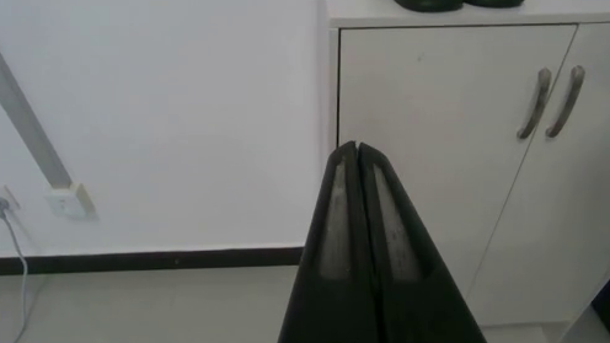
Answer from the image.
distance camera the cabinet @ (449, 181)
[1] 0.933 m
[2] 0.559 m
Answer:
[2]
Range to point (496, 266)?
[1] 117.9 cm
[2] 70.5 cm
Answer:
[2]
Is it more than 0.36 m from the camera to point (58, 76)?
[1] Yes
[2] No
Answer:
[1]
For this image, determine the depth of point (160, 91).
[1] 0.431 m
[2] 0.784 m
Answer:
[2]
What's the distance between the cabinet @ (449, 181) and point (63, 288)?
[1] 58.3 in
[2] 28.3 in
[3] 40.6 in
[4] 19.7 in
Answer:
[3]
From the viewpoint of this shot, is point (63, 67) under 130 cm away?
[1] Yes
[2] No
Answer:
[1]
